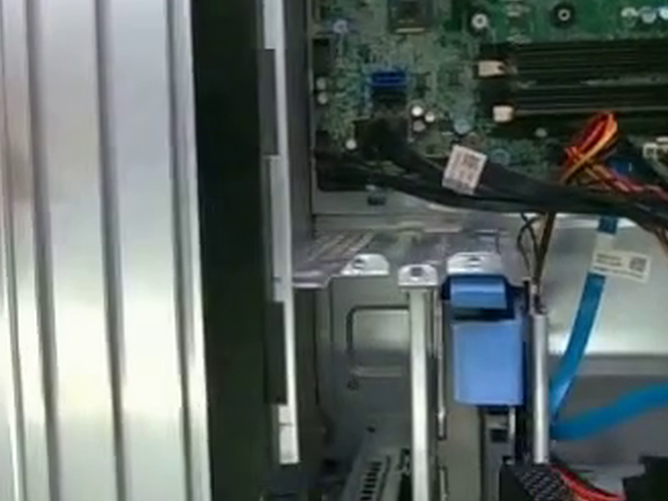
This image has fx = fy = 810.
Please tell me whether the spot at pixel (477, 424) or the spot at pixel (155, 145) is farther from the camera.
the spot at pixel (155, 145)
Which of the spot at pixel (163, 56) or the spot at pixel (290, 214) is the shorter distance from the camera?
the spot at pixel (290, 214)
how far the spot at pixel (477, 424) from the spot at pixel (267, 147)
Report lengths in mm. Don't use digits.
one hundred nine millimetres
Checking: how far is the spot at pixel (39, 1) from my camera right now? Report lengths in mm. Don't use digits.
four hundred twenty-five millimetres
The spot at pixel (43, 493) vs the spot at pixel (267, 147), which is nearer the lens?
the spot at pixel (267, 147)
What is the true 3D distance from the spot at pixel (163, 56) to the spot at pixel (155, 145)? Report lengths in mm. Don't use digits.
forty-seven millimetres
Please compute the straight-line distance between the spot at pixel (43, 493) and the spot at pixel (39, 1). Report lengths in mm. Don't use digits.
two hundred seventy millimetres
